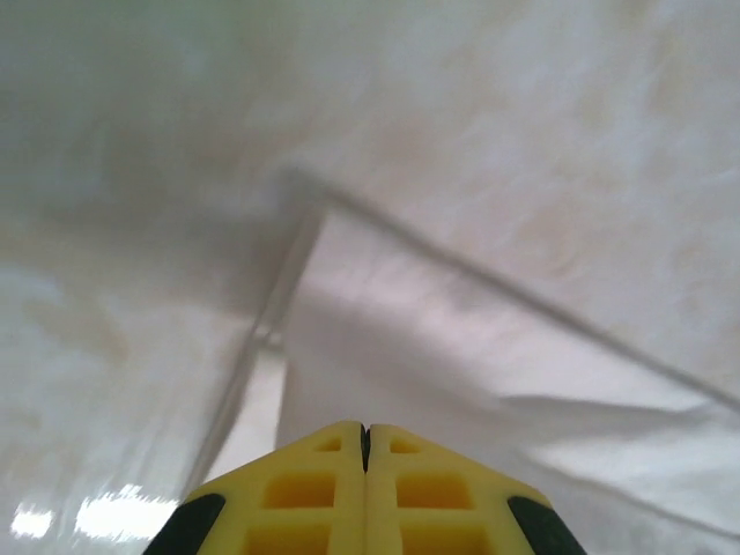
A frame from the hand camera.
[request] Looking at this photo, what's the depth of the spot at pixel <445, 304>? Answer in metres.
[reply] 0.183 metres
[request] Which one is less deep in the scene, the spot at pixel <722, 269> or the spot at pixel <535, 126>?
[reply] the spot at pixel <535, 126>
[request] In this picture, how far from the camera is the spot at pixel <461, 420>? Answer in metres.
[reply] 0.193 metres
